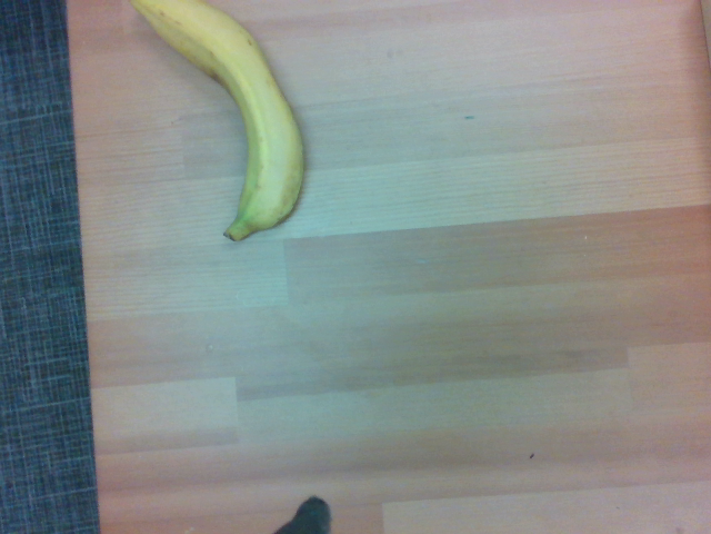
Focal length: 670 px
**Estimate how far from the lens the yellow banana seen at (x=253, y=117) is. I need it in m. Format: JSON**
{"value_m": 0.401}

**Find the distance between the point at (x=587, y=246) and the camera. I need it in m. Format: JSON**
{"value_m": 0.421}

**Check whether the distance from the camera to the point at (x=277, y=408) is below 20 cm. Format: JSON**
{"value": false}

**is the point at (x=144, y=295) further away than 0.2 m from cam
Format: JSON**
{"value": true}

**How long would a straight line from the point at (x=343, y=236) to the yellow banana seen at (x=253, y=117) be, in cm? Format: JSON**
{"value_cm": 9.1}

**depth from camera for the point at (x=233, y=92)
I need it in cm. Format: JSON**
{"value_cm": 40.8}

